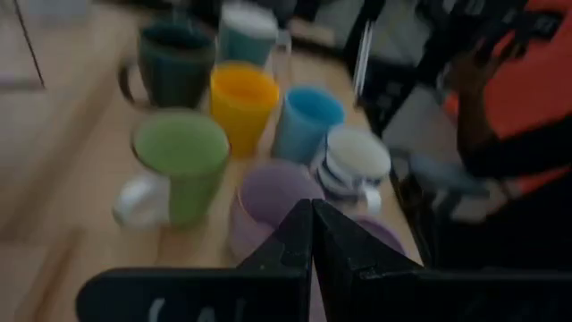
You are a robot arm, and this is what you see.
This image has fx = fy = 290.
I want to add a text label beside the green mug at pixel [180, 141] on its side away from the gripper. Should it go to the right or left of the green mug at pixel [180, 141]?
Answer: Left.
In OpenGL-style texture coordinates with v = 0 at the bottom of the image, which has the smaller v, the green mug at pixel [180, 141] or the dark mug at pixel [175, 61]?
Answer: The green mug.
Compared with the green mug at pixel [180, 141], does the white handle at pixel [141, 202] have more room between it and the photo's top edge?
Answer: Yes.
Should the camera pan right to bring the white handle to the centre of the shot?
Answer: No.
